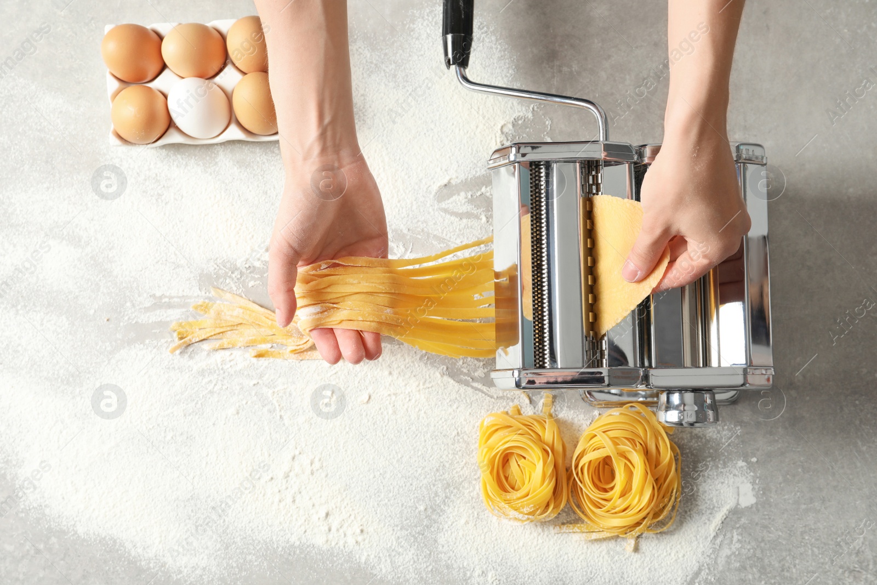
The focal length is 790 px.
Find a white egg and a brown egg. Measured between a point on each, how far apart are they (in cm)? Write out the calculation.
White egg: pixel (199, 107), depth ~ 64.7 cm
Brown egg: pixel (194, 51), depth ~ 65.2 cm
Difference across the image ~ 4.8 cm
Depth difference = 65.2 - 64.7 = 0.5 cm
Total distance = sqrt(difference across the image**2 + depth difference**2) = sqrt(4.8**2 + 0.5**2) = 4.8 cm
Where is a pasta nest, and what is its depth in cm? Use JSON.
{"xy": [625, 475], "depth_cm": 60.7}
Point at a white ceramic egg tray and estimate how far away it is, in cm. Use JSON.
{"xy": [172, 78], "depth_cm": 66.8}
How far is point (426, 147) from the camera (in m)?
0.669
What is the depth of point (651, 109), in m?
0.662
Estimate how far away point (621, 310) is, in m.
0.556
